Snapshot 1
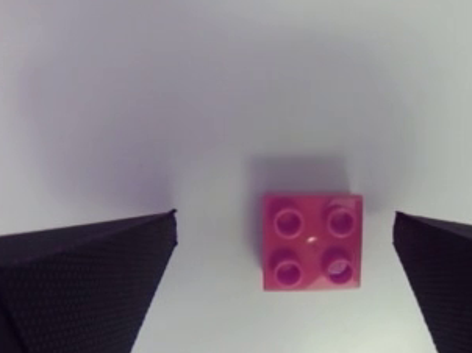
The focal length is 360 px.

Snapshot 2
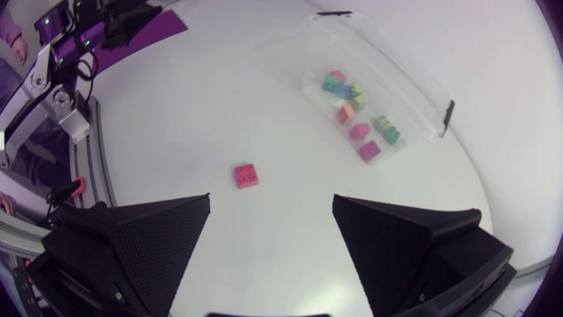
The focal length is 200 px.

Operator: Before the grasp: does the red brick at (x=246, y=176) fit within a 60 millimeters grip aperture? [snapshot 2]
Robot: yes
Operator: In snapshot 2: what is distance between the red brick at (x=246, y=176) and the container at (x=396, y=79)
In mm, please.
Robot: The red brick at (x=246, y=176) and the container at (x=396, y=79) sit about 366 millimeters from each other.
